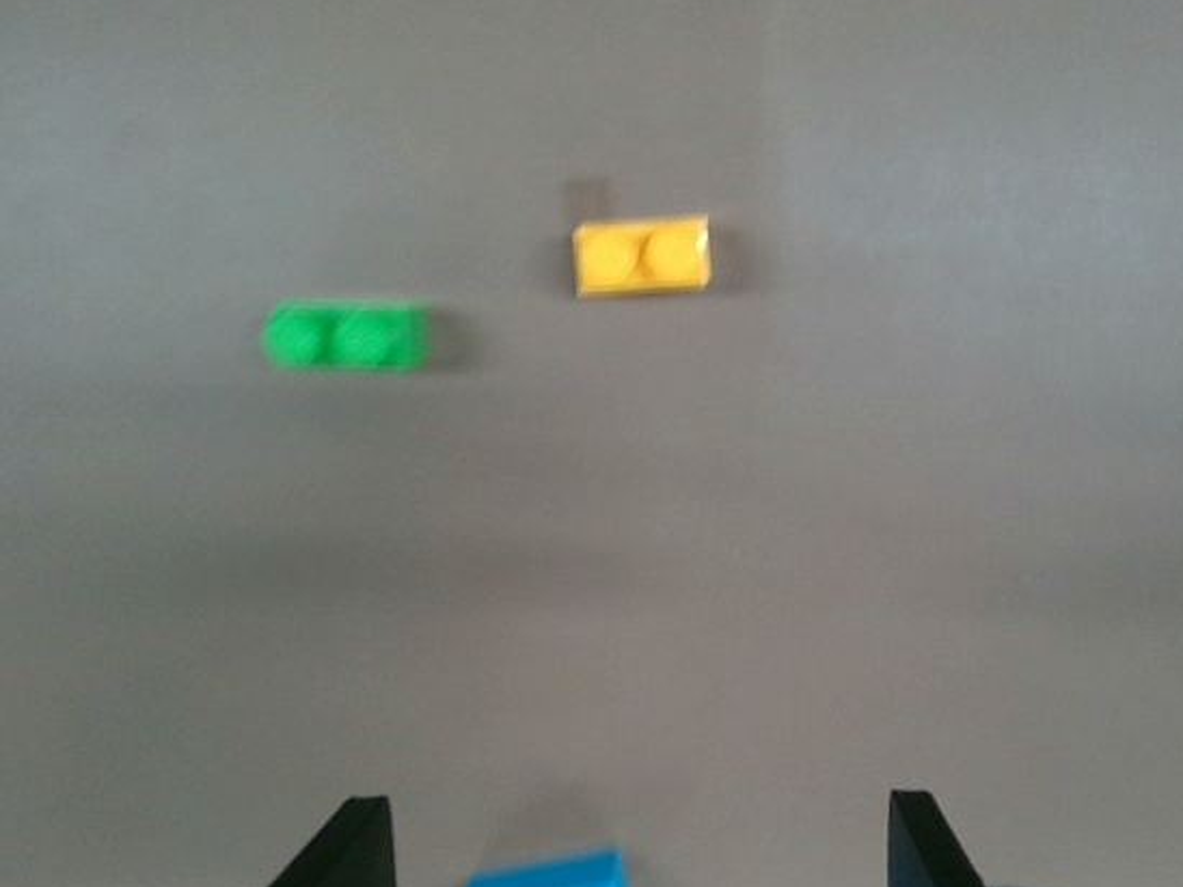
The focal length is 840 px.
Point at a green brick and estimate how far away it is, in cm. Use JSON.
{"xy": [314, 333], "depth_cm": 39.1}
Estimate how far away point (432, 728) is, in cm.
49.5
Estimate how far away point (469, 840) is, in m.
0.514
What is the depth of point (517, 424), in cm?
45.6
